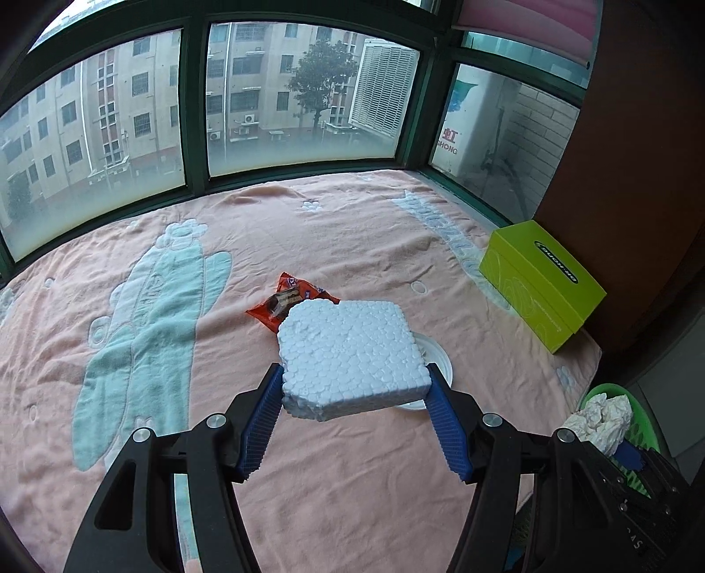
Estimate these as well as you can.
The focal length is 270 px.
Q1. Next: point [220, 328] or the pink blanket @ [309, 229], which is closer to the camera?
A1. point [220, 328]

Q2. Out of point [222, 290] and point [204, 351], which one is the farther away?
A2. point [222, 290]

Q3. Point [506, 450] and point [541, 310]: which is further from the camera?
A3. point [541, 310]

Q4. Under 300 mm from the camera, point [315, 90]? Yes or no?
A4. No.

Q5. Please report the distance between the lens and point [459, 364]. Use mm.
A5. 310

